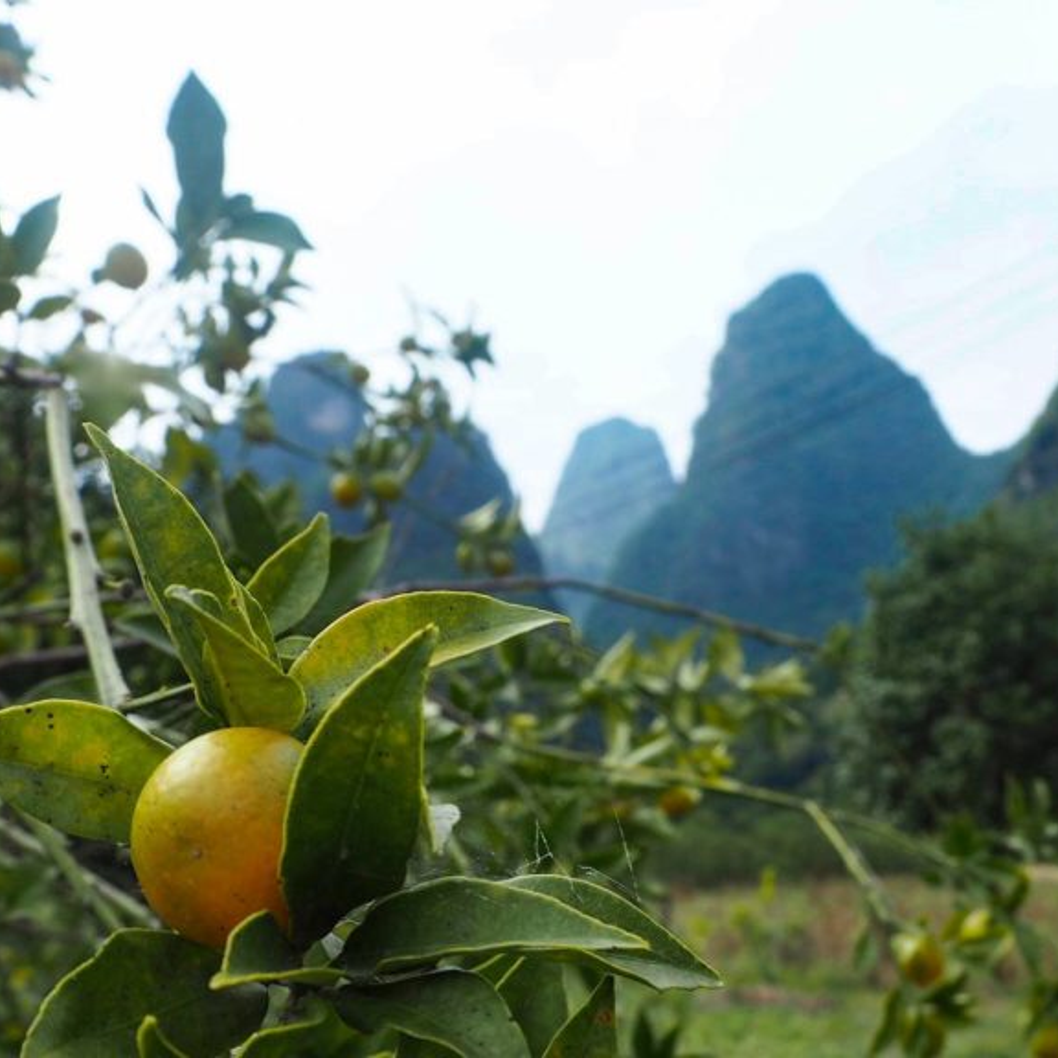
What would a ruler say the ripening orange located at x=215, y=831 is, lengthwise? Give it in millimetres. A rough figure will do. around 34 mm
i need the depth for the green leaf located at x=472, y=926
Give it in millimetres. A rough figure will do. Roughly 217 mm from the viewpoint.
